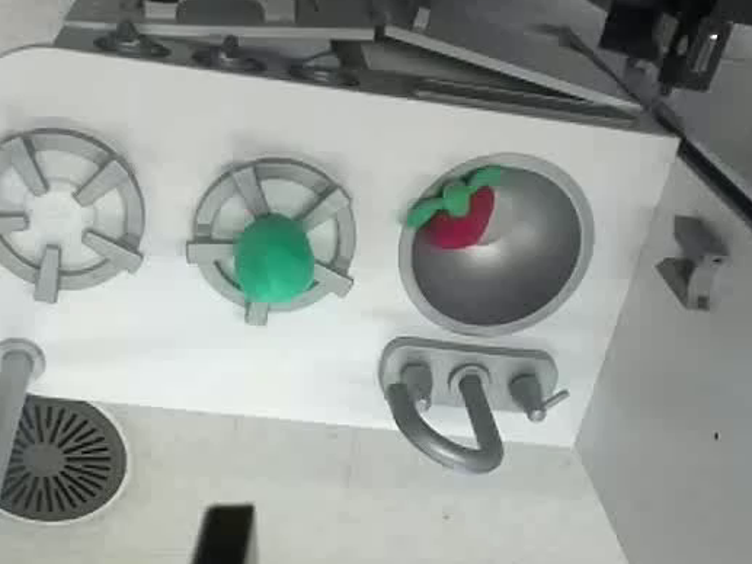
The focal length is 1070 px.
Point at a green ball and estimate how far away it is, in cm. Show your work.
Position in the image: (274, 258)
Edge pixels: (274, 214), (274, 303)
Size in pixels = 303 − 214 = 89 px
Actual size ≈ 7.0 cm
Depth = focal length × actual size ÷ size in pixels = 1070 × 7.0 ÷ 89 = 84.2 cm
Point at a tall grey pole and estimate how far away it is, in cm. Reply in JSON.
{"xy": [15, 355], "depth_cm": 92.6}
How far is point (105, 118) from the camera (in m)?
0.819
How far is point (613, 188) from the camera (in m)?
0.868
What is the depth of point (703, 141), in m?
0.840
